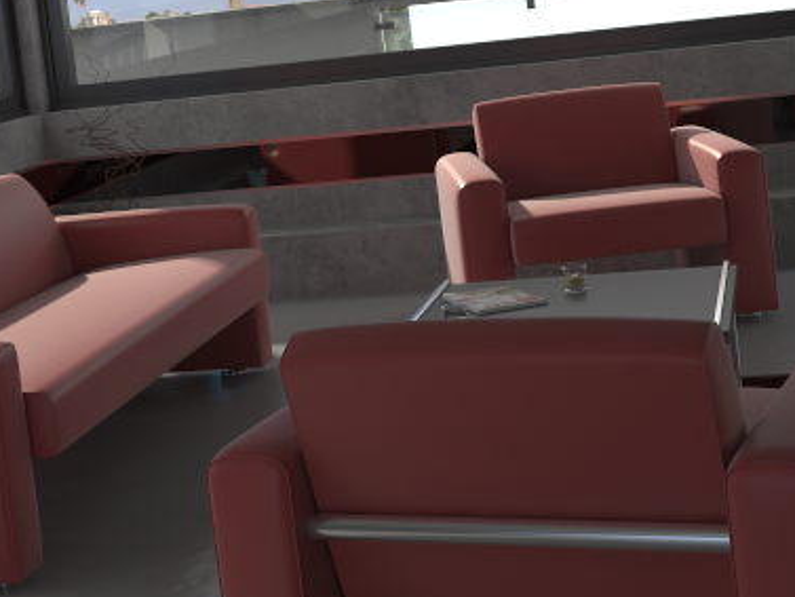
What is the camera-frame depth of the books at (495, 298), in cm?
598.7
